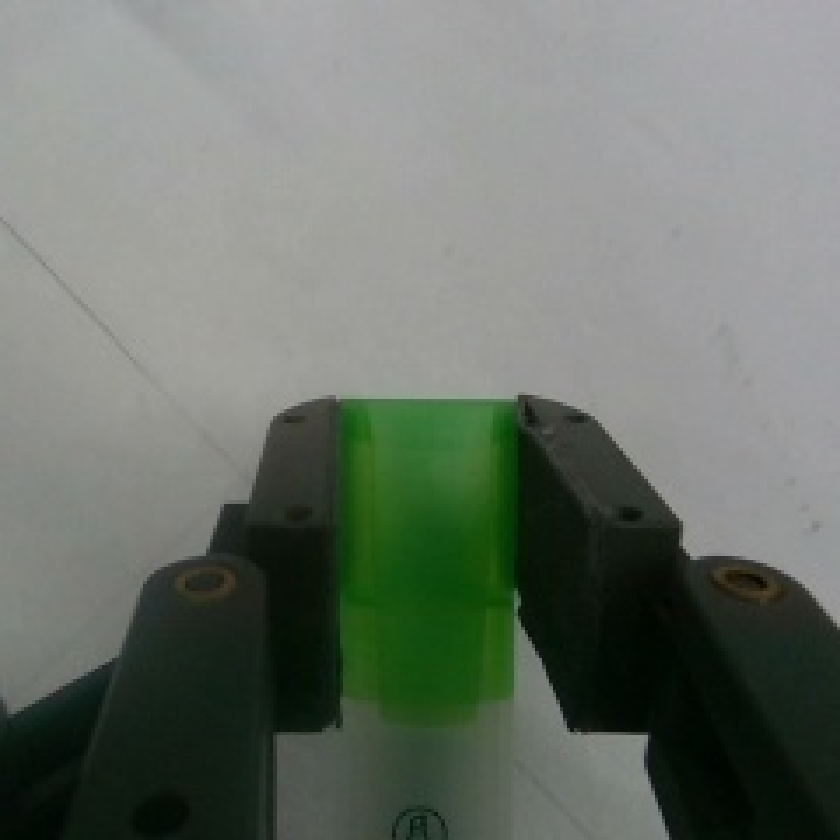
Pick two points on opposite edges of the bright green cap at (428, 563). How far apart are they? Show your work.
Actual size ≈ 4.0 cm
Opposite edges: (428, 400), (428, 722)
Size in pixels = 722 - 400 = 322 px
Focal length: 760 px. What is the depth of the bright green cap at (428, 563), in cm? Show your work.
Distance = focal length × actual size / size in pixels = 760 × 4.0 / 322 = 9.4 cm
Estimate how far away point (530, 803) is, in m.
0.135
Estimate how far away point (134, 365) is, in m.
0.151
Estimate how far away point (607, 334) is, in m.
0.152
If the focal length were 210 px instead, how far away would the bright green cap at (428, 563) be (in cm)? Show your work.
Distance = focal length × actual size / size in pixels = 210 × 4.0 / 322 = 2.6 cm
